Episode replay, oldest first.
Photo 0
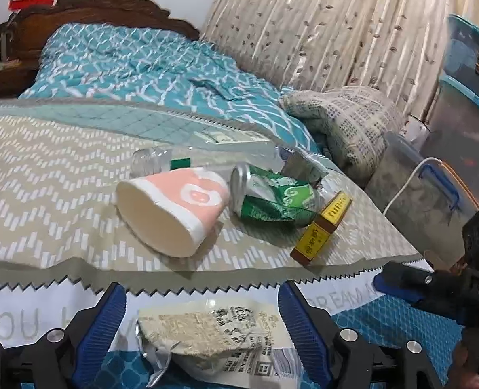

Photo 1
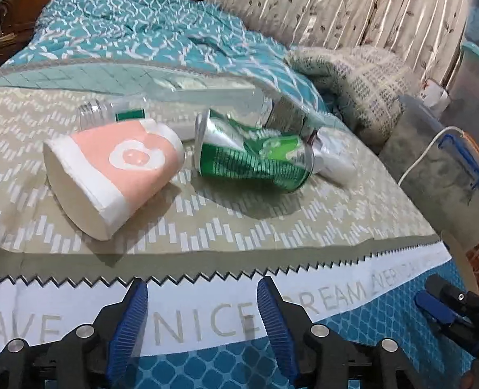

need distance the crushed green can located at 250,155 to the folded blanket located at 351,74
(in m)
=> 0.617
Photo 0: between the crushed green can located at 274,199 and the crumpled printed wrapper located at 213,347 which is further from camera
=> crushed green can
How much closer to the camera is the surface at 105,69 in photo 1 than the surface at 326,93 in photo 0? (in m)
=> 0.537
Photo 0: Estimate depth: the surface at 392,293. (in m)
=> 0.198
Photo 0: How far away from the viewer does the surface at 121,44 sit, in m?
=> 1.303
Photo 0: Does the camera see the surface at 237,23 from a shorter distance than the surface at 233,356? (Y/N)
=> N
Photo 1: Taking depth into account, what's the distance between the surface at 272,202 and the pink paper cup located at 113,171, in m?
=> 0.143
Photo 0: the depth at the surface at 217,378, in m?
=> 0.117
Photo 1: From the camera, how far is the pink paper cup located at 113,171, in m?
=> 0.126
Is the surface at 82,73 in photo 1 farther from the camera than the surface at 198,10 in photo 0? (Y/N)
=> N
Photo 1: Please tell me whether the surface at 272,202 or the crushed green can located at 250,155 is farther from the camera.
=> surface at 272,202
